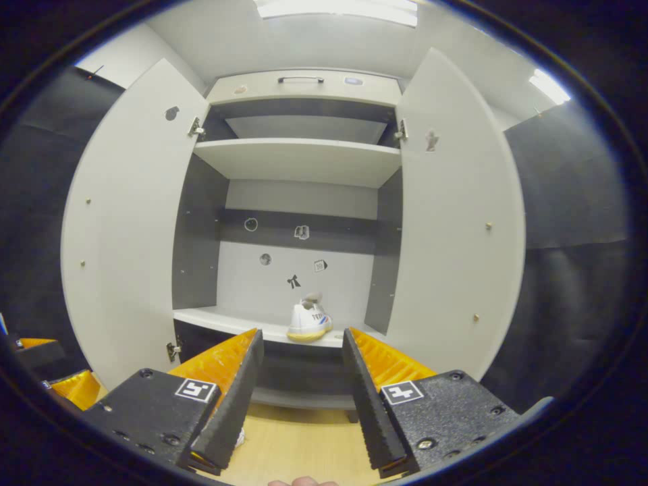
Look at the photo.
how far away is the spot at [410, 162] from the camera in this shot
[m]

0.364 meters

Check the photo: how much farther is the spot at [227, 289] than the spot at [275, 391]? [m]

0.234 meters

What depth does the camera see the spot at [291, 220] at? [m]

0.661 meters

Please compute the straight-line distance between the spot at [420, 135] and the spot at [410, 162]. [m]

0.069 meters

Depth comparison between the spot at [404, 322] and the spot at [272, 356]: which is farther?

the spot at [272, 356]

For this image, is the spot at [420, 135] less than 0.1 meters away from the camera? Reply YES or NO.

NO

